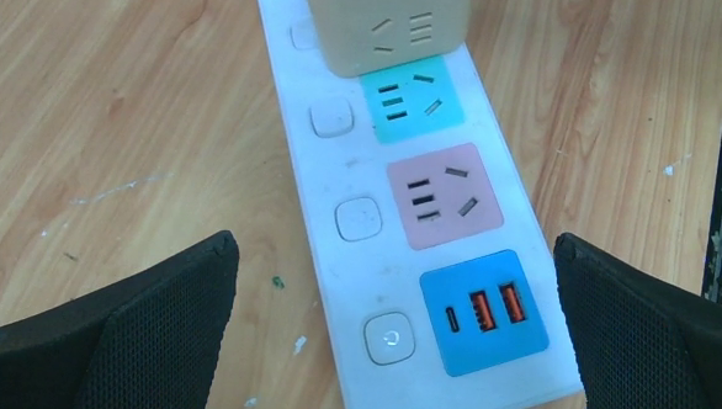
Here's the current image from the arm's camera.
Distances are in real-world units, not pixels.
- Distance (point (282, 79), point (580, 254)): 13.3 cm
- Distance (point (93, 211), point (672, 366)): 22.2 cm
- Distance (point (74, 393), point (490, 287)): 12.4 cm
